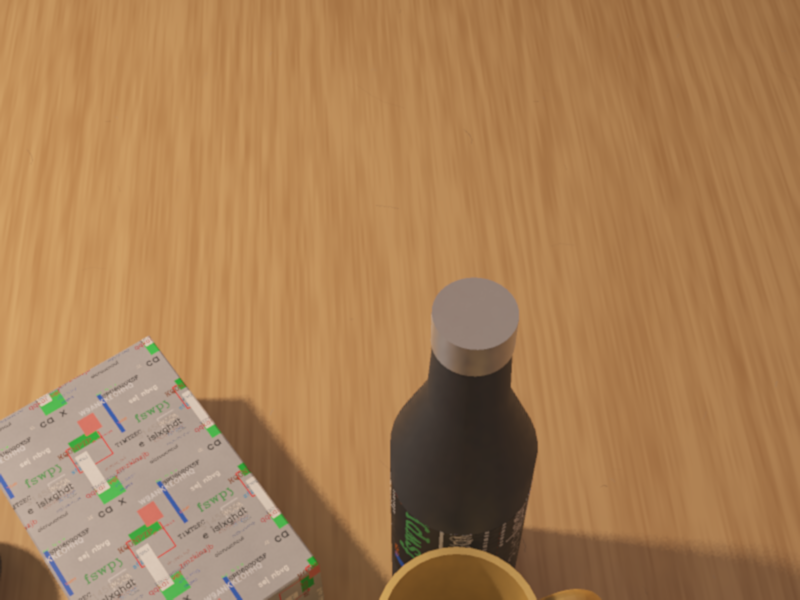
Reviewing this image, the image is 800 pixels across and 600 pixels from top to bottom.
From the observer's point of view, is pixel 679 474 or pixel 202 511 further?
pixel 679 474

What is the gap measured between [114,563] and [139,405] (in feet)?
0.266

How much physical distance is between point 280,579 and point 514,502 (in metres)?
0.119

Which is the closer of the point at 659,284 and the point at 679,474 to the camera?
the point at 679,474

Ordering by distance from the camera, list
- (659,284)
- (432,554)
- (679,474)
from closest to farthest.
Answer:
(432,554), (679,474), (659,284)

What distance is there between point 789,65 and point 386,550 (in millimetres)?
438

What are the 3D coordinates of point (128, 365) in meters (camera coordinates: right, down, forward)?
(-0.134, 0.032, 0.598)

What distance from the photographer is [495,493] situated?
1.541 feet

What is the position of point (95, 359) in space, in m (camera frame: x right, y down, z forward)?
(-0.170, 0.033, 0.675)

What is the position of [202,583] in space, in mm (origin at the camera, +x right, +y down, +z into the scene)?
(-87, 125, 533)

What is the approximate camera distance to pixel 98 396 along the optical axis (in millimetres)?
588

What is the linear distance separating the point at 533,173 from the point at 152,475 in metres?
0.319

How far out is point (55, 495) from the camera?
21.94 inches

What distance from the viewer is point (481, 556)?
19.41 inches

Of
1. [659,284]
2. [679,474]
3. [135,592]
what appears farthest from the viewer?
[659,284]

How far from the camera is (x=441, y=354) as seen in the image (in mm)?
417

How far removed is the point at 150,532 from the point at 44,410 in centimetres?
8.6

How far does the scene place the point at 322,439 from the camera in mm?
646

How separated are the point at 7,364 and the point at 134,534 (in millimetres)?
176

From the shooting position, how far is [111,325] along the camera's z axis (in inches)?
27.11

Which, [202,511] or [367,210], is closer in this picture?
[202,511]

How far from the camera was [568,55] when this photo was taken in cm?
81.4

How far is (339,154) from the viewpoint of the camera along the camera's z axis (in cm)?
76.3
